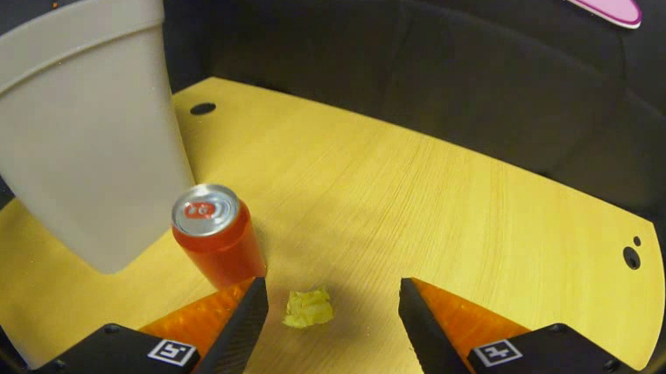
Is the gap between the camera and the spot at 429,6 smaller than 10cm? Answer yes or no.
No.
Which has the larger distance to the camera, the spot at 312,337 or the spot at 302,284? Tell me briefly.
Probably the spot at 302,284.
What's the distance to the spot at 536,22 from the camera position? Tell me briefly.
The depth is 20.4cm.
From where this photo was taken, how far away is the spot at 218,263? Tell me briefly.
Around 17.2cm.
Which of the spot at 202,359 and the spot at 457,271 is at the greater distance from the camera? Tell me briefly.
I think the spot at 457,271.
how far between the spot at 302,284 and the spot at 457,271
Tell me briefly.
That's roughly 16.2cm.
